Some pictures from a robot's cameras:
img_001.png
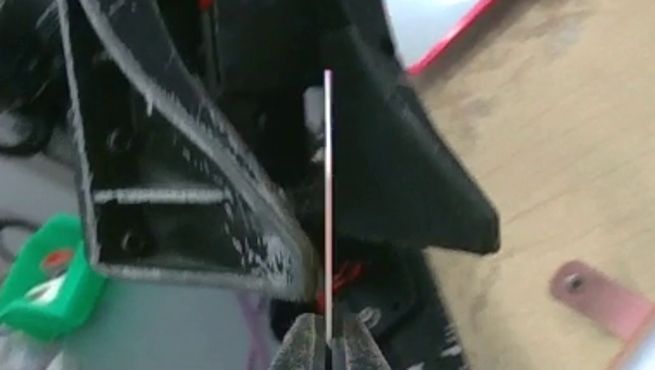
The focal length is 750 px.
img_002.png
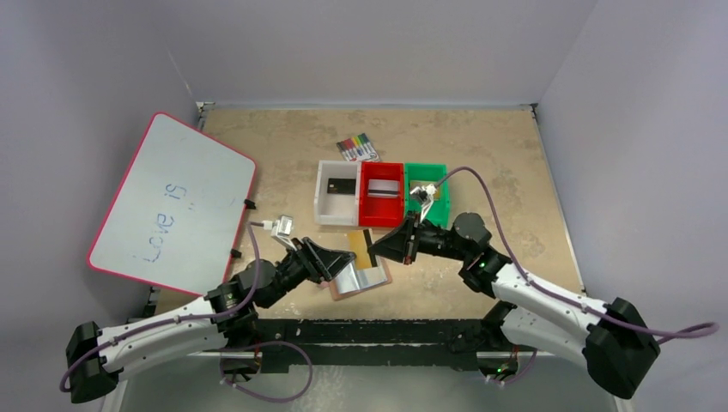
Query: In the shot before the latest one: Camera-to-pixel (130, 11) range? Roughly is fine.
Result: About 21 cm from the camera.
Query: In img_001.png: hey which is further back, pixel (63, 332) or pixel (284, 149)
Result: Pixel (63, 332) is the more distant one.
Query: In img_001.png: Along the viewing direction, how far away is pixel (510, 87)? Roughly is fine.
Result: The depth is 49 cm.
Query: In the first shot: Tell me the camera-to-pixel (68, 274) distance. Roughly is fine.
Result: It's about 85 cm away.
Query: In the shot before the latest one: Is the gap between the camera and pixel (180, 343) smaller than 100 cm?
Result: yes
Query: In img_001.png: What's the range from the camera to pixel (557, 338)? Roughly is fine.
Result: 37 cm, roughly.
